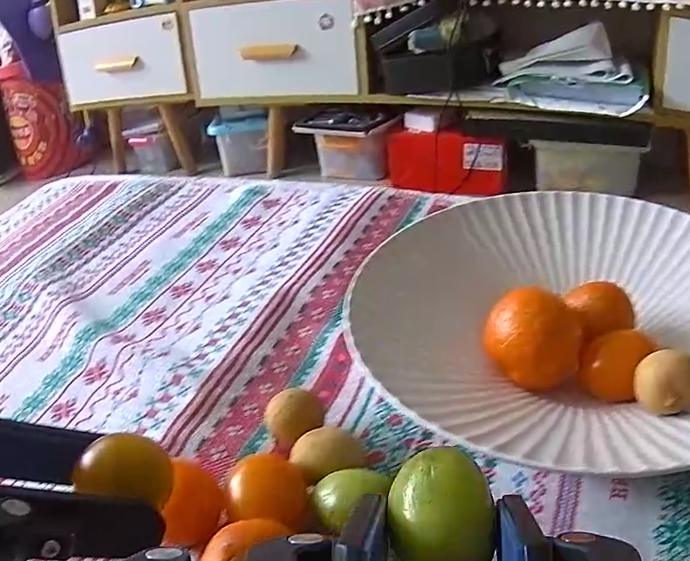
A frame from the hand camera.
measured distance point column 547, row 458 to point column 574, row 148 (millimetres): 1060
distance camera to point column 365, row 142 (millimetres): 1269
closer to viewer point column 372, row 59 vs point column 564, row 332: point column 564, row 332
